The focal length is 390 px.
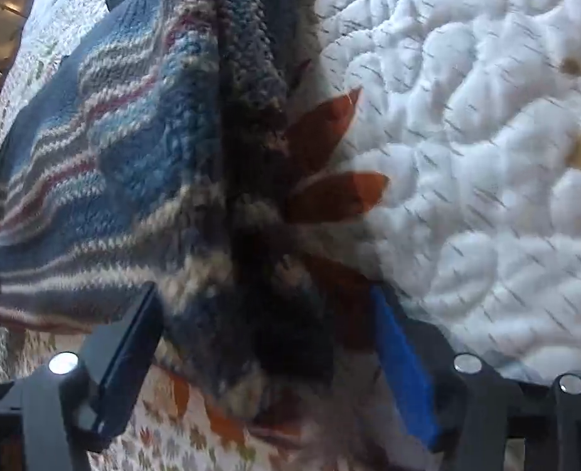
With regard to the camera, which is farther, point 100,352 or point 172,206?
point 172,206

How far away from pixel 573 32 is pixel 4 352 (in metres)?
0.610

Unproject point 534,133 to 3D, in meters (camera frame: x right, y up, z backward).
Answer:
(0.067, 0.026, -0.086)

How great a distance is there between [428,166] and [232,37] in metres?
0.082

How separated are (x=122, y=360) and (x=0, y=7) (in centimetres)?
299.6

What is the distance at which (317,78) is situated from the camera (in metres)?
0.139

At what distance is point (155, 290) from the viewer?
0.108m

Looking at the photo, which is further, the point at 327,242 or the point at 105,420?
the point at 327,242

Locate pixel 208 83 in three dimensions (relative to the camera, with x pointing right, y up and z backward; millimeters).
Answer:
(-26, 48, -114)

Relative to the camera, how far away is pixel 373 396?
118mm

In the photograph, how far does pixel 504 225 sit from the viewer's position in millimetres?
91

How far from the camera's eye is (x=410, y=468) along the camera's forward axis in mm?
105

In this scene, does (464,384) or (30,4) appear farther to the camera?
(30,4)

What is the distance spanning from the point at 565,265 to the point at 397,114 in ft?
0.226

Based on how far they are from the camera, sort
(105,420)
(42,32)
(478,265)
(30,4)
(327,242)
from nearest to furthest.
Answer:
(105,420), (478,265), (327,242), (42,32), (30,4)

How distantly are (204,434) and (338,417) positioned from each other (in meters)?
0.077

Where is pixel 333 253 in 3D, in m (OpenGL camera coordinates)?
(0.014, -0.006, -0.126)

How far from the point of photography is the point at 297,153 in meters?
0.141

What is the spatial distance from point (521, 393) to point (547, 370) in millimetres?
17

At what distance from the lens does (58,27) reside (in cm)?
56.0

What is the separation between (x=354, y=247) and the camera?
0.397 feet

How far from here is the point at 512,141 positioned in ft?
0.297

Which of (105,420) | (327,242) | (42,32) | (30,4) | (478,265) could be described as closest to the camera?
(105,420)
